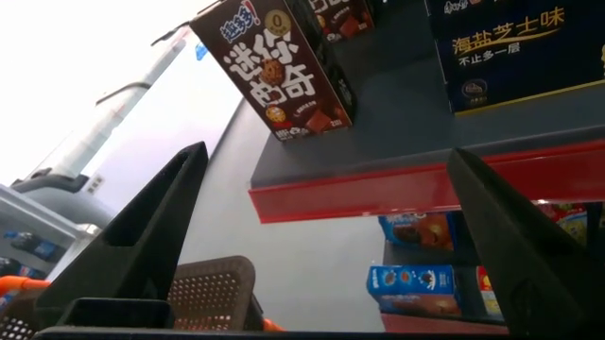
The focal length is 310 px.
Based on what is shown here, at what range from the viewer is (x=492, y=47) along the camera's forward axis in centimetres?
21.2

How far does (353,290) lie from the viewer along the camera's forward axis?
1103 millimetres

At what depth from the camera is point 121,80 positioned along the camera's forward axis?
208.4cm

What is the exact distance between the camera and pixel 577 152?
18.9 cm

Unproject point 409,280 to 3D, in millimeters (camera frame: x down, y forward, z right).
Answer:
(168, 493, 172)

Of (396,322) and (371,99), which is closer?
(371,99)

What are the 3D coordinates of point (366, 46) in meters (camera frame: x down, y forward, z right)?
(-0.160, 0.385, 0.081)

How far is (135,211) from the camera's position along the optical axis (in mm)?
92

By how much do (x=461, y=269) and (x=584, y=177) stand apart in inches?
14.70

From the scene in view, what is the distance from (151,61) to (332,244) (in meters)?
1.764

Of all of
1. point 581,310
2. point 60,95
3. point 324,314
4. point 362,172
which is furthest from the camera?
point 60,95

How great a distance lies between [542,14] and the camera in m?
0.191

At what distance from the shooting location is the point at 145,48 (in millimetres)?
2409

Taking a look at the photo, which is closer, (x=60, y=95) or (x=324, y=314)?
(x=324, y=314)

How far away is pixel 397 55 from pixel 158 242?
329 mm

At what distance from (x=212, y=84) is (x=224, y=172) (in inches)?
32.38

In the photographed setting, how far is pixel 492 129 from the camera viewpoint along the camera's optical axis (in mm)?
225
